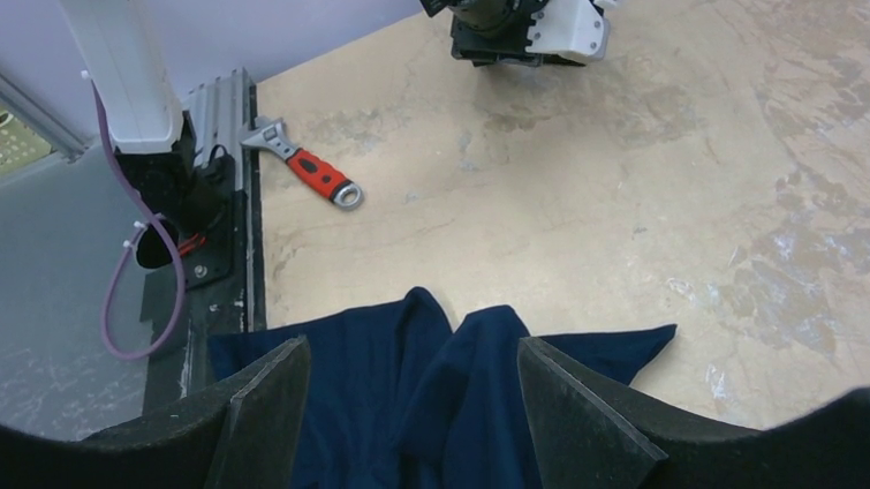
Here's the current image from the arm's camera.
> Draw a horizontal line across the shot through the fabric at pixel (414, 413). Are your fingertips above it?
yes
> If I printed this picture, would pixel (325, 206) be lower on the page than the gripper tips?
no
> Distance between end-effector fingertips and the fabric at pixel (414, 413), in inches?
8.9 inches
